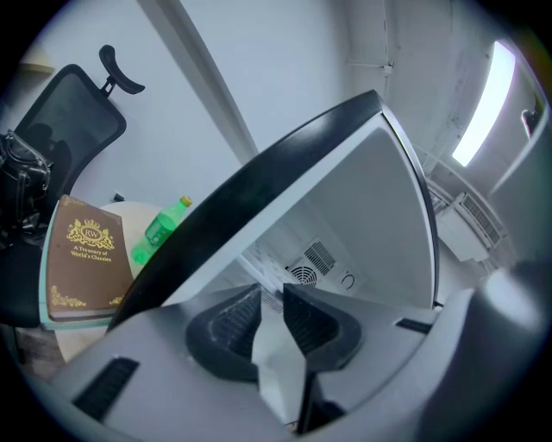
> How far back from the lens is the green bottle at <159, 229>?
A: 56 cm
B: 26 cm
B
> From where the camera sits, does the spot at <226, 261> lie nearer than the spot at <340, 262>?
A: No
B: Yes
B
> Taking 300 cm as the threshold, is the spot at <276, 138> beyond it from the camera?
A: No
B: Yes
A
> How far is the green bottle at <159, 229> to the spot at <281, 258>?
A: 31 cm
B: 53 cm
A
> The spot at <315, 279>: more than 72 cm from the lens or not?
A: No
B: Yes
A
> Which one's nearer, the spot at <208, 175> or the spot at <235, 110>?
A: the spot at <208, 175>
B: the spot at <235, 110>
B
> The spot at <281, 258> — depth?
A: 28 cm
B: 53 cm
A
